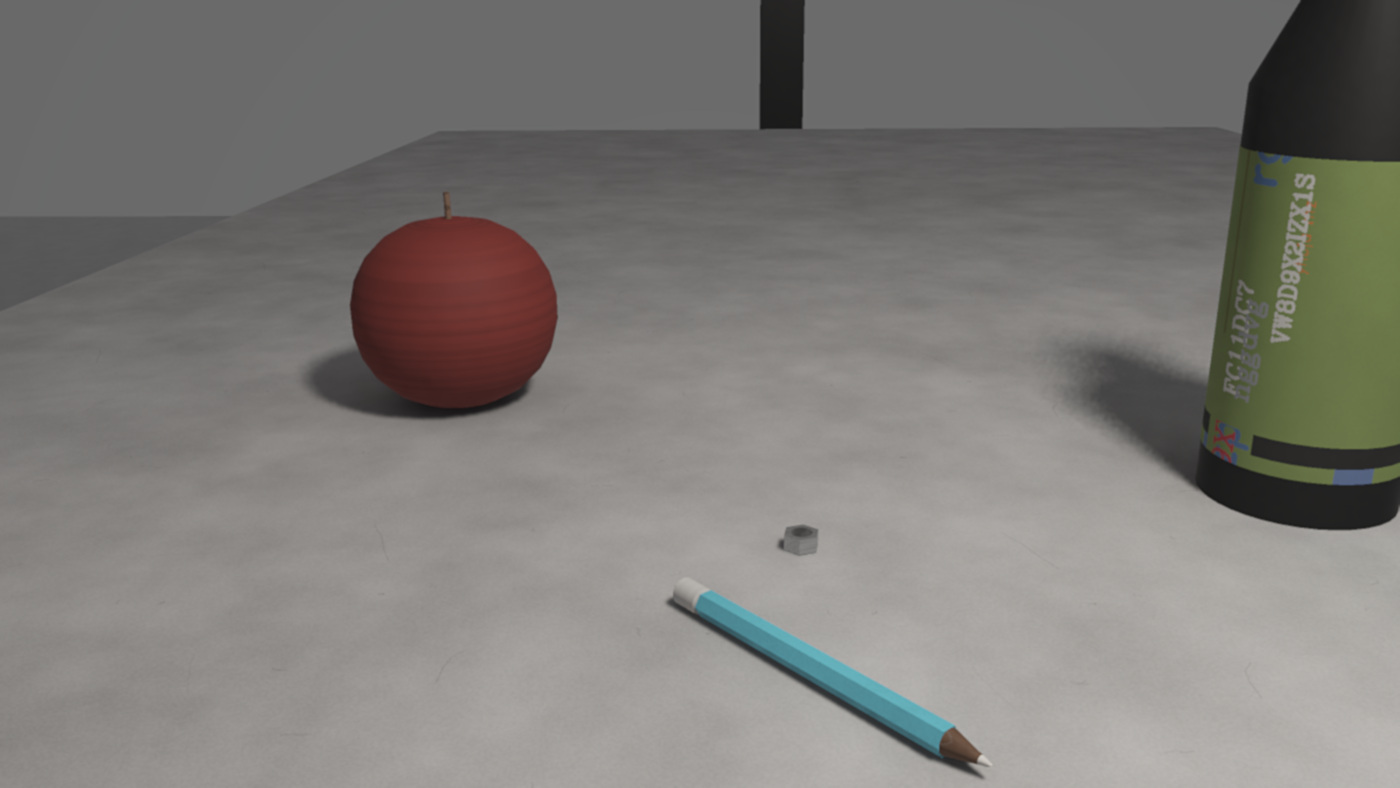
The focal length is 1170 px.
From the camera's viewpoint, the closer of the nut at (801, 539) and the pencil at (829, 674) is the pencil.
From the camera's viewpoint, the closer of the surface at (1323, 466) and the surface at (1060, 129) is the surface at (1323, 466).
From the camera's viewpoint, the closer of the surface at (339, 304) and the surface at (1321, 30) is the surface at (1321, 30).
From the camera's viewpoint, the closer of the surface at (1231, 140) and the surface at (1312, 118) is the surface at (1312, 118).
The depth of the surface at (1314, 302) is 33.7 cm.
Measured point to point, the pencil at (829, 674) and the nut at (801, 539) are 7.3 cm apart.
